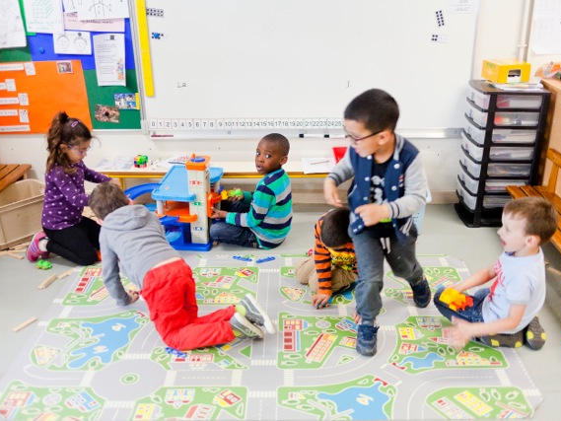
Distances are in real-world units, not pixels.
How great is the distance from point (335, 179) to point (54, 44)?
2461 mm

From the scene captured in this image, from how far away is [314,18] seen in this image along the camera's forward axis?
3.84 meters

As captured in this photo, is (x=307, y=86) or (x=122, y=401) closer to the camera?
(x=122, y=401)

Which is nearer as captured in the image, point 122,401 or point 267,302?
point 122,401

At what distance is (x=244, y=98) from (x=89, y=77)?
1.09 m

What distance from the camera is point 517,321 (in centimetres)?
242

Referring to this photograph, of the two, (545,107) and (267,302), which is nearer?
(267,302)

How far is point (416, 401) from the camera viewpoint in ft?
7.74

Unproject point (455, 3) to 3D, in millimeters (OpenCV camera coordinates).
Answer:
(1140, -1345, 3761)

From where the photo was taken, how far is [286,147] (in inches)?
133

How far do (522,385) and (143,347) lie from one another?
168 centimetres

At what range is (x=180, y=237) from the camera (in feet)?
12.0

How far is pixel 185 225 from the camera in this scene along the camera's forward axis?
12.2ft

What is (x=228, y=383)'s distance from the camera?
247 centimetres

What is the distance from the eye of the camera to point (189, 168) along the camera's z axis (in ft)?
11.3

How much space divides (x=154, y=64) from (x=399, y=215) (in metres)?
2.31

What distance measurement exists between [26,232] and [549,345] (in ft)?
10.4

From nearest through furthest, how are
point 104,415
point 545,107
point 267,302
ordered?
1. point 104,415
2. point 267,302
3. point 545,107

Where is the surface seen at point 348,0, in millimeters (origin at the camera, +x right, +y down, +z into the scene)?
(446, -1377, 3791)

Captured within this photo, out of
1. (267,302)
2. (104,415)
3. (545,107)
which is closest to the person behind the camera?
(104,415)

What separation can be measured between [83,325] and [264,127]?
74.9 inches

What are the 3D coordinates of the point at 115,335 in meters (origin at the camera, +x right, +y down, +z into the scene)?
(-0.79, 0.60, 2.78)

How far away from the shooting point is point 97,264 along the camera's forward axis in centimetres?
348
